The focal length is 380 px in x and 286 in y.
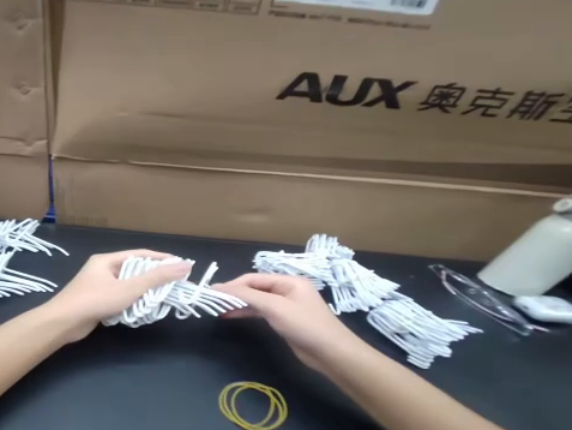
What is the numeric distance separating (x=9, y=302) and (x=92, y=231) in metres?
0.203

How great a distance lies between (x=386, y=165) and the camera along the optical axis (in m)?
0.543

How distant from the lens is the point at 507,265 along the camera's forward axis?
24.69 inches

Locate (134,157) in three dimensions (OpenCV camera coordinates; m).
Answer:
(-0.175, -0.094, 0.430)

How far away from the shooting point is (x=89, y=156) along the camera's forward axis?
413mm

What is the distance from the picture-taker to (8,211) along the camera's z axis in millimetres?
426

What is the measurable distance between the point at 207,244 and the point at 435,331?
275mm

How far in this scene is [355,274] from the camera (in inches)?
18.06

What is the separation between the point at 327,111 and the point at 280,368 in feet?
1.152

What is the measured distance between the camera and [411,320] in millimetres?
422

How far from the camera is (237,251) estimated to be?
52.5 centimetres

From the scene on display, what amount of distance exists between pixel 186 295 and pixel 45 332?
0.371 feet

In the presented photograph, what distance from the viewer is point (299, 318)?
28.9cm

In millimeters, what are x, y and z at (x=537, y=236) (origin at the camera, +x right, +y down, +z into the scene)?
(288, 40, 601)

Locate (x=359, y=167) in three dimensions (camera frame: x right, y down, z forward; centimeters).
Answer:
(7.9, -7.4, 53.3)

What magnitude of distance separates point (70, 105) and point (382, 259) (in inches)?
22.06

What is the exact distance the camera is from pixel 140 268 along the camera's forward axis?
296mm
